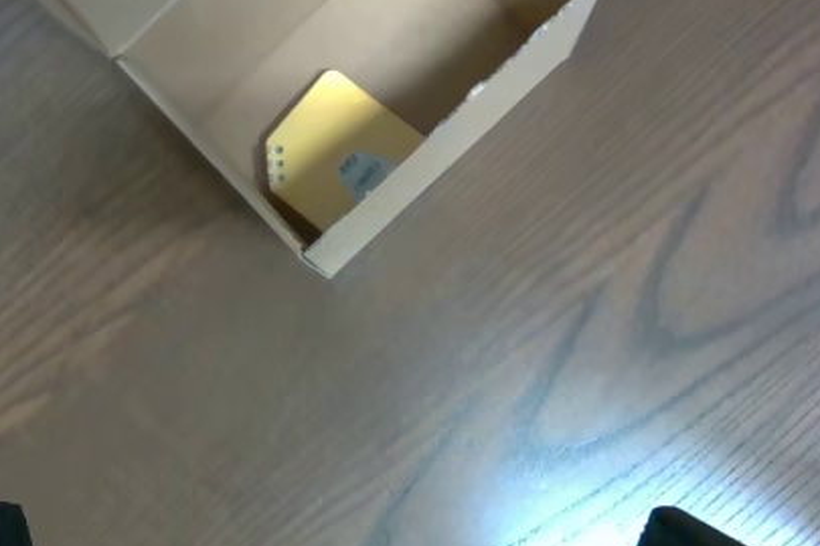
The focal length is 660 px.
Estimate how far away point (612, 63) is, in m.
0.379
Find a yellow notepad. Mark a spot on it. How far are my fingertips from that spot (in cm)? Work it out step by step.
Where the fingertips would meet: at (319, 540), depth: about 9.5 cm
Yellow notepad: at (343, 142), depth: about 38.3 cm
Forward = object depth - fingertip depth = 38.3 - 9.5 = 28.8 cm
Right of the fingertips: about 1.1 cm
Down from the fingertips: about -13.0 cm
Total distance = sqrt(forward^2 + right^2 + down^2) = sqrt(28.8^2 + 1.1^2 + (-13.0)^2) = 31.6 cm
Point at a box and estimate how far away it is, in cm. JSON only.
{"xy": [440, 21], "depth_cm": 39.5}
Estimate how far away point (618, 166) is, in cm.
37.4
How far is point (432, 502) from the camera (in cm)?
37.7
